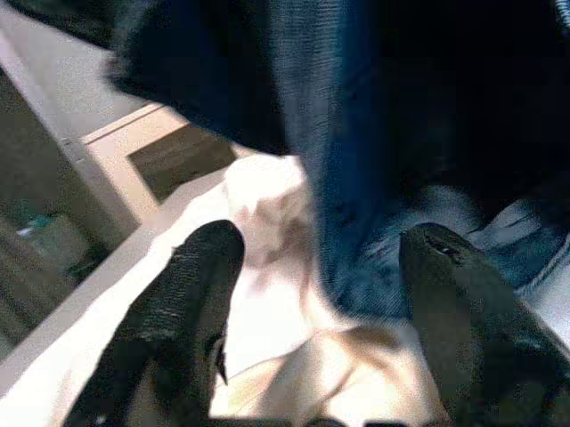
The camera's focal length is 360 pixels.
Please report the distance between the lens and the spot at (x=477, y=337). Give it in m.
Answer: 0.062 m
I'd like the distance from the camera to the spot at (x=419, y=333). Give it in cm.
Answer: 8.8 cm
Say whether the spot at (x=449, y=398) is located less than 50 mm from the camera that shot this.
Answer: No
